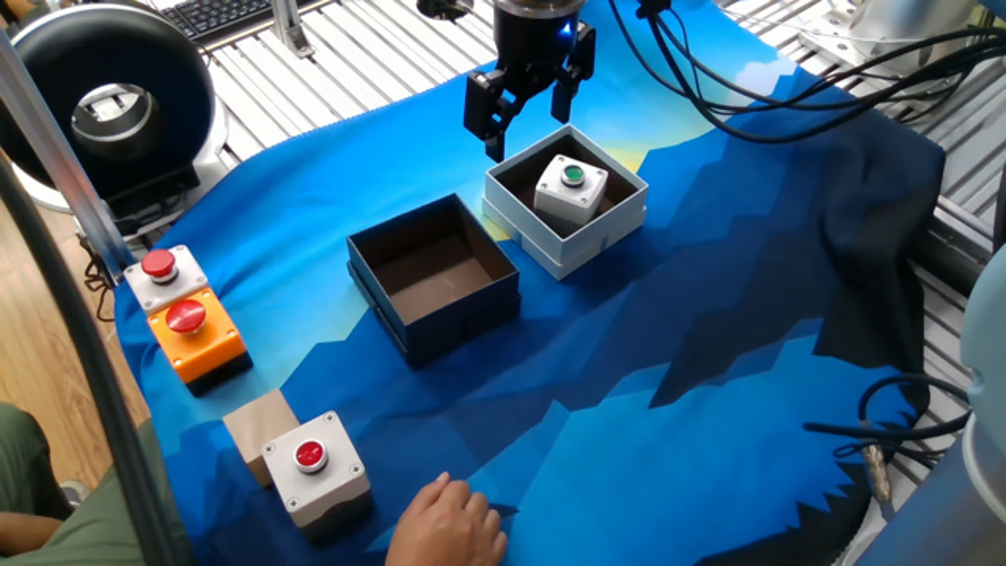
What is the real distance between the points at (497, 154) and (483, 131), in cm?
4.9
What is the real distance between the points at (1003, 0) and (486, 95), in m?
0.388
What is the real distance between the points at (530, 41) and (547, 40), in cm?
1.5
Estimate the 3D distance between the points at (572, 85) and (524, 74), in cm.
7.9
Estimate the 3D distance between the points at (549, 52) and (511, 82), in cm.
4.7
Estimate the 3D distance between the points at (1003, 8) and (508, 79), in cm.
38.4
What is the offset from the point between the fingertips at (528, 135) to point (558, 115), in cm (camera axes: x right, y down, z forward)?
3.2, -2.5, 1.6
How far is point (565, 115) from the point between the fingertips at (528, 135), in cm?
4.5
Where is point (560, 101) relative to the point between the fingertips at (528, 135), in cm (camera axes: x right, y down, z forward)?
3.2, -3.6, 0.2
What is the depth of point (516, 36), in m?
0.619
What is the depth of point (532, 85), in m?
0.665
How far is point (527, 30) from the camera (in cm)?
61.0
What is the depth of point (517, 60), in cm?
64.4
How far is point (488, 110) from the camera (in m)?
0.655
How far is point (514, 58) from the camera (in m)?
0.640
